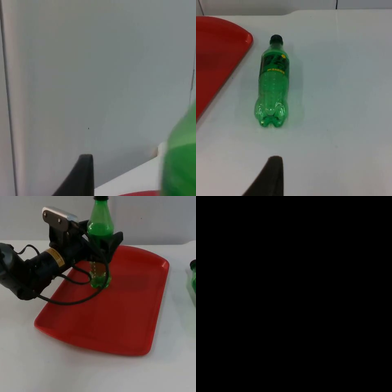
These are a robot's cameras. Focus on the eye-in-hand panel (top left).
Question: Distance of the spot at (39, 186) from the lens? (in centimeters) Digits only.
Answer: 31.3

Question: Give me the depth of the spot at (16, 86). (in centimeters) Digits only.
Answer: 26.3

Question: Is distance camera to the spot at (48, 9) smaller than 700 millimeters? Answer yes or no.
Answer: yes

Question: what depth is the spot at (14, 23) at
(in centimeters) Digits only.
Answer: 24.7

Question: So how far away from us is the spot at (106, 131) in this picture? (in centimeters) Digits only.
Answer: 37.4

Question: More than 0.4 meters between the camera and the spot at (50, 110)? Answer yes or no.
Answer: no

